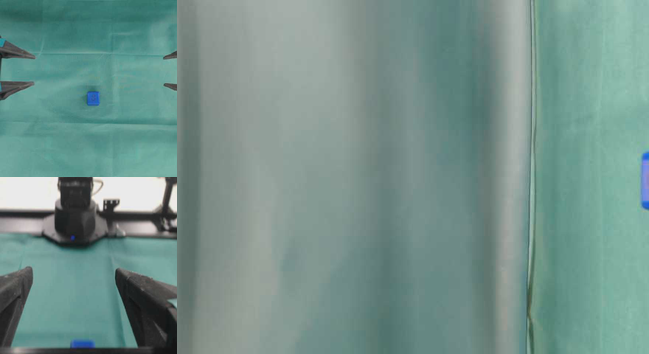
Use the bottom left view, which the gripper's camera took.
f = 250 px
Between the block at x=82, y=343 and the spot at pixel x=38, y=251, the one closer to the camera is the block at x=82, y=343.
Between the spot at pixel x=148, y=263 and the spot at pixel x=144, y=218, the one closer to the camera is the spot at pixel x=148, y=263.
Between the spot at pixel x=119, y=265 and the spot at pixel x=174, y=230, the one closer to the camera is the spot at pixel x=119, y=265.
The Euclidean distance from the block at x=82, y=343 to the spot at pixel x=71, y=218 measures 38.9 cm.
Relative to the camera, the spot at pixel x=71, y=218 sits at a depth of 69.8 cm.
